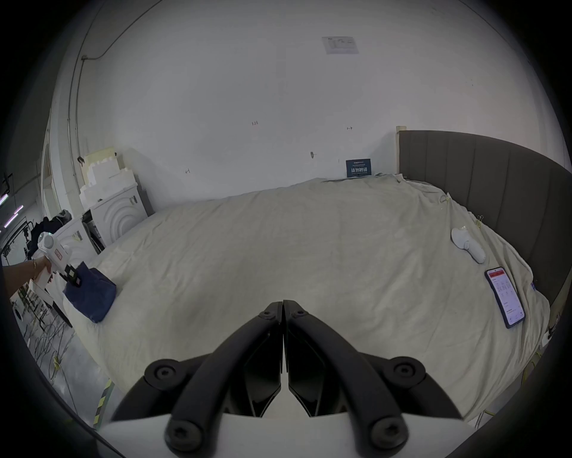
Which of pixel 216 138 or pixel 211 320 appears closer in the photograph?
pixel 211 320

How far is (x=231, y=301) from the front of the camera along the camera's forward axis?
12.82 inches

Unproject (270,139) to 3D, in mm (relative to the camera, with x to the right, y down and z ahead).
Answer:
(-101, -590, 1016)

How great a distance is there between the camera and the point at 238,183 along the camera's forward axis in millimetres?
1183

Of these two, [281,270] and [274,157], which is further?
[274,157]

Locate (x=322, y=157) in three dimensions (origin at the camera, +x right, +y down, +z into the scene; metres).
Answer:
(0.240, -0.472, 1.037)

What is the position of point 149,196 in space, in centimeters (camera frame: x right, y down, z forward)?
(-137.8, -33.1, 132.3)

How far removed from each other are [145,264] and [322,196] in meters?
0.799

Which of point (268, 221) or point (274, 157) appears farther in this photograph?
point (274, 157)

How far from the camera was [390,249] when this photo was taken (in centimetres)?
36.1

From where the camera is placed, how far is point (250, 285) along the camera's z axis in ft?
1.177

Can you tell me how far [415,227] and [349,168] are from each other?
2.503 feet

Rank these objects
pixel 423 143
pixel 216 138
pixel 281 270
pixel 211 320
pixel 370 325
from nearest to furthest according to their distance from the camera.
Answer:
pixel 370 325
pixel 211 320
pixel 281 270
pixel 423 143
pixel 216 138

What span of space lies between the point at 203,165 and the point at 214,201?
0.342 m

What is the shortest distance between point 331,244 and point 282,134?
0.873 m

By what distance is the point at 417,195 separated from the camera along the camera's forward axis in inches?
21.48

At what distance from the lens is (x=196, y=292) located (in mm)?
359

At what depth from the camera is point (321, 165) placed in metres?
1.061

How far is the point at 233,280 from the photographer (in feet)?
1.248

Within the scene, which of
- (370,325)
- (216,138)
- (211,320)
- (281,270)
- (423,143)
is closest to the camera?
(370,325)

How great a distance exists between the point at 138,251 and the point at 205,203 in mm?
577

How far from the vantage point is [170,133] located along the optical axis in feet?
3.346

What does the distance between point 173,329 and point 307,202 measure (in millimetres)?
651
